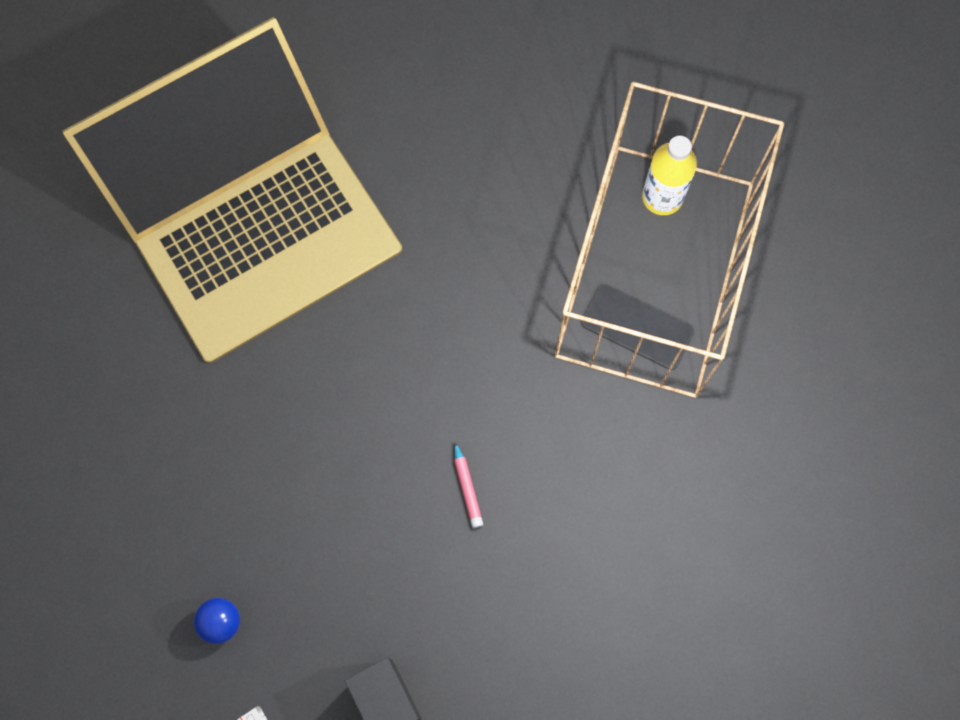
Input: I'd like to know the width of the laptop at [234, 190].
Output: 0.33 m.
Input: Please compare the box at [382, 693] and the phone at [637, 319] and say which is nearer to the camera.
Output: The box.
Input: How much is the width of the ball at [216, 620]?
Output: 0.06 m.
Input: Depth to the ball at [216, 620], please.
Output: 1.56 m.
